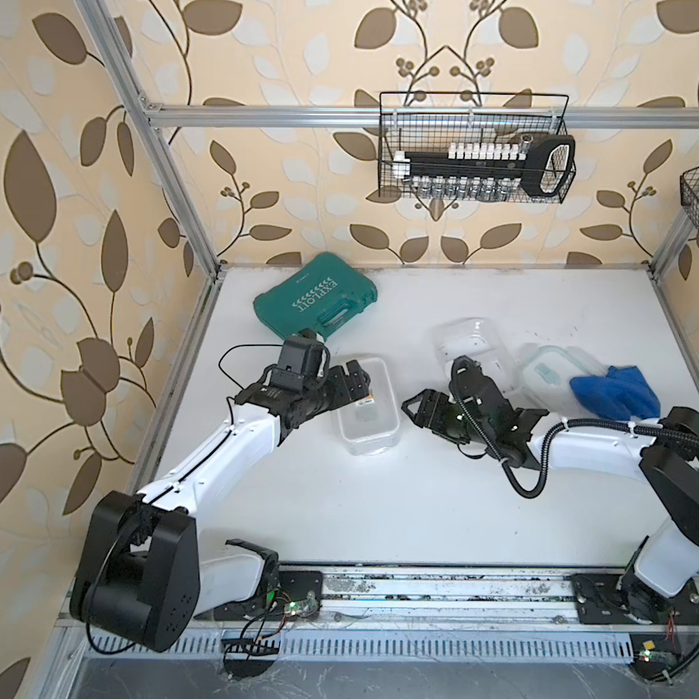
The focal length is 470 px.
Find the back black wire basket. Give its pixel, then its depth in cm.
(481, 147), 82.7 cm
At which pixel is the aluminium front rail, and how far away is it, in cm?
(351, 600), 76.3 cm
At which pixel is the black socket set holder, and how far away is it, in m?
(469, 169), 0.864 m
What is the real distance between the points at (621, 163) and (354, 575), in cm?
98.4
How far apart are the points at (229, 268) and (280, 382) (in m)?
0.674
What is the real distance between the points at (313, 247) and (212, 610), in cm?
80.2
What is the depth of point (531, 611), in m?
0.739
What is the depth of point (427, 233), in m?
1.187
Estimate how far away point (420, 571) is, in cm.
77.7
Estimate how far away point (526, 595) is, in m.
0.758
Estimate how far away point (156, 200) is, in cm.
105.6
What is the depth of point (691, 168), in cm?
85.7
